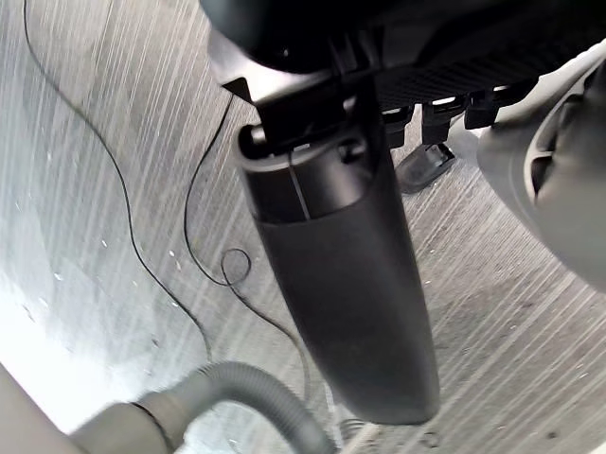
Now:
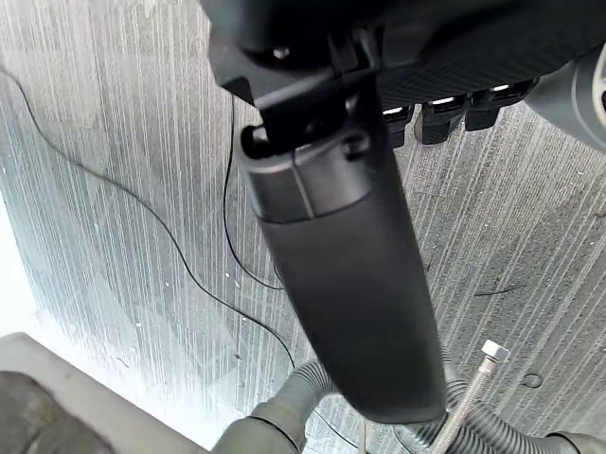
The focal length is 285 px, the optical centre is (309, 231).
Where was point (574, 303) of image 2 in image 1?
[484, 376]
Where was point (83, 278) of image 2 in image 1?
[15, 207]
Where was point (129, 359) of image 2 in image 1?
[35, 312]
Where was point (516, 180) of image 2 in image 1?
[464, 250]
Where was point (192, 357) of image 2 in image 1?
[105, 329]
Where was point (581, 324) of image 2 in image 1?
[486, 398]
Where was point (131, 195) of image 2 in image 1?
[98, 137]
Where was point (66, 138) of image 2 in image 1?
[52, 55]
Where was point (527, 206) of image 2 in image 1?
[467, 277]
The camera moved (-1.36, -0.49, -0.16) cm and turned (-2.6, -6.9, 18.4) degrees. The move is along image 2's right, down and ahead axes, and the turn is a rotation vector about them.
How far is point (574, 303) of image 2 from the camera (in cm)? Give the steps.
Same point in image 1: (484, 376)
Lens distortion: small
Without the rotation = (484, 376) rotated by (2.6, 6.9, -18.4) degrees = (570, 301)
Shift in x = 570 − 574 = -4 px, too small to triangulate
Estimated depth ≈ 62.9 cm
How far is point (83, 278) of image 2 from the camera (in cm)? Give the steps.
Same point in image 1: (15, 207)
Lens distortion: small
Without the rotation = (15, 207) rotated by (2.6, 6.9, -18.4) degrees = (83, 276)
Shift in y = 276 − 278 = -2 px, too small to triangulate
Estimated depth ≈ 102.8 cm
